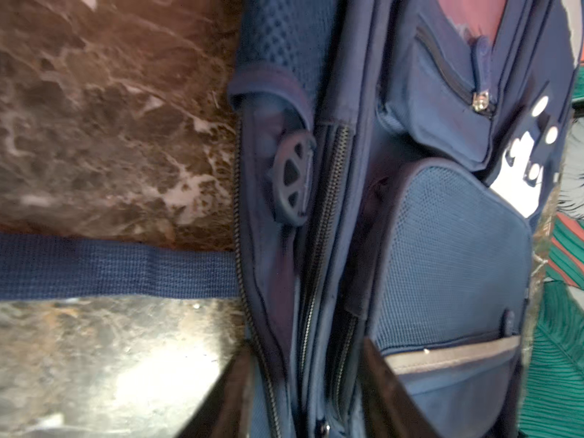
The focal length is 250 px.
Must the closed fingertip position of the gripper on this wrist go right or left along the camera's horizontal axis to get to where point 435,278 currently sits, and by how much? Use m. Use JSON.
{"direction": "right", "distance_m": 0.084}

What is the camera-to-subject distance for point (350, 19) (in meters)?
0.101

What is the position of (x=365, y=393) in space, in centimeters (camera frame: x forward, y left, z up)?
(8.3, -2.5, -5.5)

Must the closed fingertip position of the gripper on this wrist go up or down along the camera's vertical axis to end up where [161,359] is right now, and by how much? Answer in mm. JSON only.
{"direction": "down", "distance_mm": 22}

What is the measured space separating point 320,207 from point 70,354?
12.9 cm

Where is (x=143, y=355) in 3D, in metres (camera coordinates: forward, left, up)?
(0.133, 0.076, -0.066)

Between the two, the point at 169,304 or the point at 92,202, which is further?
the point at 169,304

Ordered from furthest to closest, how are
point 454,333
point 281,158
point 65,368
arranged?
point 454,333 → point 65,368 → point 281,158

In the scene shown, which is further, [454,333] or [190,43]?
[454,333]

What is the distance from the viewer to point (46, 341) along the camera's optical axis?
0.372 ft

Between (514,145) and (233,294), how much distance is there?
0.792 feet

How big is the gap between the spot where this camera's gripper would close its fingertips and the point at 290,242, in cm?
4.2

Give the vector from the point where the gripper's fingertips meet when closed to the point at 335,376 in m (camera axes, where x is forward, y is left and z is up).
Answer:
(0.029, -0.018, -0.025)

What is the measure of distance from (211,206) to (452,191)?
0.460 feet

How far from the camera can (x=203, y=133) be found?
131 mm

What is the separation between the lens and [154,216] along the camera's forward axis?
12.6 centimetres

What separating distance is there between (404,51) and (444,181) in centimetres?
6.8

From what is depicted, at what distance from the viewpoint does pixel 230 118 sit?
0.137 meters

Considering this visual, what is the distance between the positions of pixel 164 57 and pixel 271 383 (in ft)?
0.473

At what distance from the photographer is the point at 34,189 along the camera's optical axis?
4.11 inches

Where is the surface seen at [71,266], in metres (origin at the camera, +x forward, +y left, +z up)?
(0.107, 0.090, -0.018)

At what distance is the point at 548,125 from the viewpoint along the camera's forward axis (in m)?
0.213

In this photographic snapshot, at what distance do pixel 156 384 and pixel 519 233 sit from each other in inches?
12.05

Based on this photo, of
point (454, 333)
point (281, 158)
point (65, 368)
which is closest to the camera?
point (281, 158)

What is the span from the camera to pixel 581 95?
0.493 metres

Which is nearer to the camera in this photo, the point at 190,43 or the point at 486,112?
the point at 190,43

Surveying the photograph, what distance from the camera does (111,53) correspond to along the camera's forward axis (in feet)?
0.359
